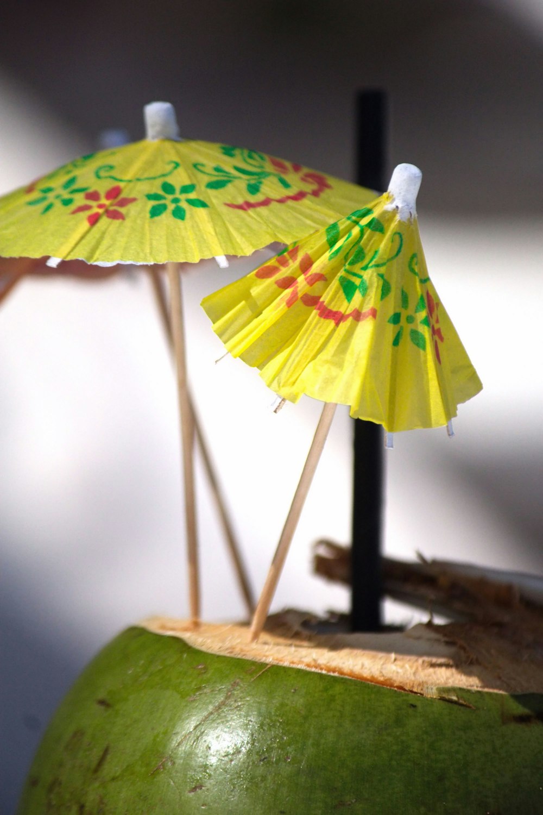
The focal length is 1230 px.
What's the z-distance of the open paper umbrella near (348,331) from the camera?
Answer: It's about 19.4 centimetres away.
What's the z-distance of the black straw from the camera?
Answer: It's about 25.4 centimetres away.
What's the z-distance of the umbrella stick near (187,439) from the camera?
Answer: It's about 24.1 centimetres away.
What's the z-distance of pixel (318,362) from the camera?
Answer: It's about 19.2 centimetres away.
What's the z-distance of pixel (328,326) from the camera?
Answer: It's about 19.5 centimetres away.
